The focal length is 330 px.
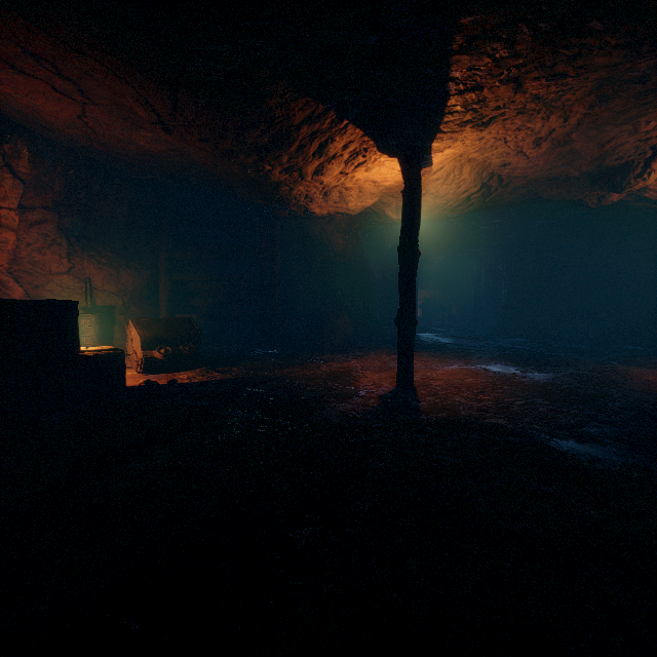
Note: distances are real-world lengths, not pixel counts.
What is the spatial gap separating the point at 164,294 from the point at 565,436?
1052 centimetres

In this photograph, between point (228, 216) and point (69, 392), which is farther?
point (228, 216)

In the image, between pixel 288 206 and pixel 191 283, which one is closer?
pixel 288 206

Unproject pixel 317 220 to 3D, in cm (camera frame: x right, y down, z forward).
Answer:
(-38, -384, 1163)

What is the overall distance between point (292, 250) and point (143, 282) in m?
5.32

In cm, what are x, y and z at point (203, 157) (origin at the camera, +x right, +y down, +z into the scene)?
(-247, -339, 651)

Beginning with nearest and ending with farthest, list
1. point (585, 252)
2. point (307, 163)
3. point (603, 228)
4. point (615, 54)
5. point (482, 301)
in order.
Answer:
point (615, 54), point (307, 163), point (603, 228), point (585, 252), point (482, 301)

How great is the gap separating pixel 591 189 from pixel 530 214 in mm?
4400

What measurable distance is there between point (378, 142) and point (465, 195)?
171 inches

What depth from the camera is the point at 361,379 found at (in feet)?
24.5

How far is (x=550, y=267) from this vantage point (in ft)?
51.2

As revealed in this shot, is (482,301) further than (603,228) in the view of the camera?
Yes

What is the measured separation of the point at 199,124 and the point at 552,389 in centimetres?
801

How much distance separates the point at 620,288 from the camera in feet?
48.3

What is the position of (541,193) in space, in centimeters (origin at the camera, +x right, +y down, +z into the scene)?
(607, -385, 937)

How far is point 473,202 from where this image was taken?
1003cm

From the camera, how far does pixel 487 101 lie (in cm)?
505

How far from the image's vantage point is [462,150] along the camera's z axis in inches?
290

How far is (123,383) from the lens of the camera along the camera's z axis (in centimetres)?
590

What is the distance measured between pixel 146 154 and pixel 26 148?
222 centimetres

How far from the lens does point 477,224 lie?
1495 centimetres

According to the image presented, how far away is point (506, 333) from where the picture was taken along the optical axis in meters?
15.9

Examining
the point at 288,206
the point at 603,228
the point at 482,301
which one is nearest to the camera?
the point at 288,206
